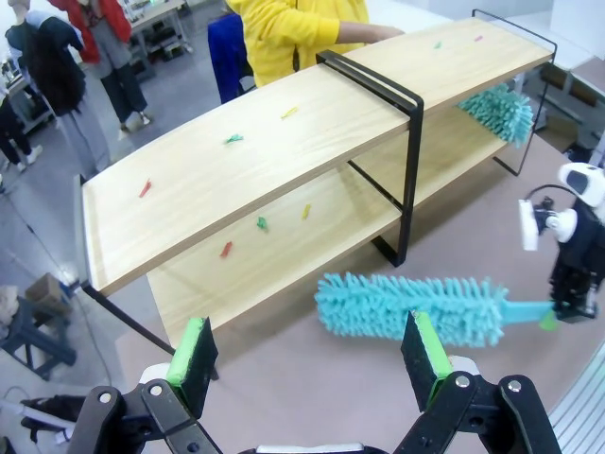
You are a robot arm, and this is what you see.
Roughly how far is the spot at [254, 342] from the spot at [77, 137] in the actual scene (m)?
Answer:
2.40
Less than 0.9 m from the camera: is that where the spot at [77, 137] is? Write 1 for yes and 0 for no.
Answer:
0
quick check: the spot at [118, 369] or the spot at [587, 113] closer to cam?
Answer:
spot at [118, 369]
